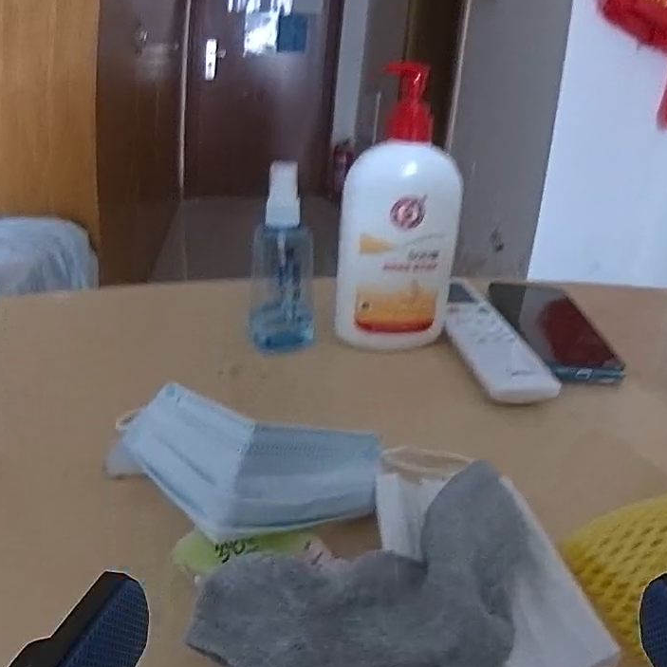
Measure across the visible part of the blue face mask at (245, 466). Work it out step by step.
Physical span ≈ 4.7 cm
Endpoints: (226, 539), (257, 422)
Apparent span = √((257 − 226)² + (539 − 422)²) = 121 px
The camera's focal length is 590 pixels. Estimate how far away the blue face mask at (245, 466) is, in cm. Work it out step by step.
Distance from the camera = focal length × physical span ÷ apparent span = 590 × 4.7 ÷ 121 = 22.9 cm
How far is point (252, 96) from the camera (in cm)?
346.4
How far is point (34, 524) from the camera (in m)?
0.239
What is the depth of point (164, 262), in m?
2.643
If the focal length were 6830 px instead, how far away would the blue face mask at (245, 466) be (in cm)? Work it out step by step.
Distance from the camera = focal length × physical span ÷ apparent span = 6830 × 4.7 ÷ 121 = 265.3 cm
